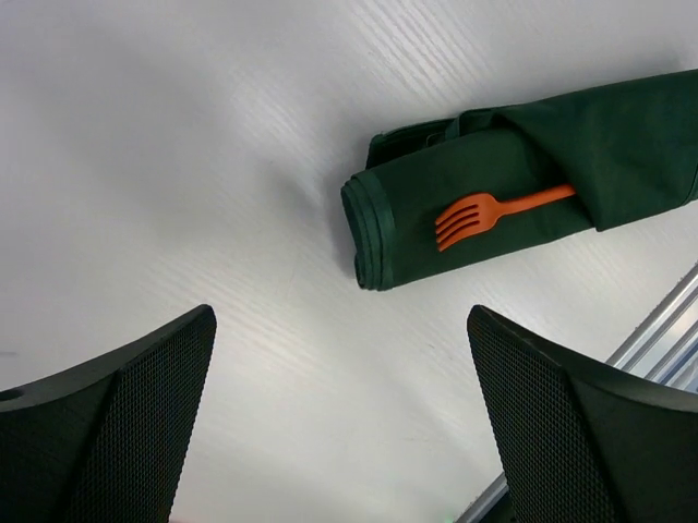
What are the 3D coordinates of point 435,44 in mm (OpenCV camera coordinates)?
(44, -113, 219)

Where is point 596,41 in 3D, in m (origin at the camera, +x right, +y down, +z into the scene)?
(0.142, -0.128, 0.245)

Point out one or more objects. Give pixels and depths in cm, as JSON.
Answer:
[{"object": "fork", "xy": [496, 208], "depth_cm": 23.7}, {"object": "case", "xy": [436, 175], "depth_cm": 21.8}]

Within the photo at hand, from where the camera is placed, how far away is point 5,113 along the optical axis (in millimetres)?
178

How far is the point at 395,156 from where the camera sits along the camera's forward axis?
222mm

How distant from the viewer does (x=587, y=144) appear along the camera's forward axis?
0.231 m

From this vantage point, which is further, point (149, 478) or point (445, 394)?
point (445, 394)

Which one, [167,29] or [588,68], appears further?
[588,68]

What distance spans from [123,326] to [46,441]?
16.8cm

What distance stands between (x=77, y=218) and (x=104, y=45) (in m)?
0.077

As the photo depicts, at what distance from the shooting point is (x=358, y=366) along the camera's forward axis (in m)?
0.270

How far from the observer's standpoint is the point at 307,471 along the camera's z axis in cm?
28.5

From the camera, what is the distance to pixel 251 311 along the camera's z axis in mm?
237

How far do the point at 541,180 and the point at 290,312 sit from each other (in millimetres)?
161

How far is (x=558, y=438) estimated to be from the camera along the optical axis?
90 millimetres

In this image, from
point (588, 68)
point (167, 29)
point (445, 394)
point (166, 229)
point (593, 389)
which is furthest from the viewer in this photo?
point (445, 394)

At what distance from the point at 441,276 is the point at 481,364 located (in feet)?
0.422

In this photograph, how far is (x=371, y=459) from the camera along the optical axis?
298 mm
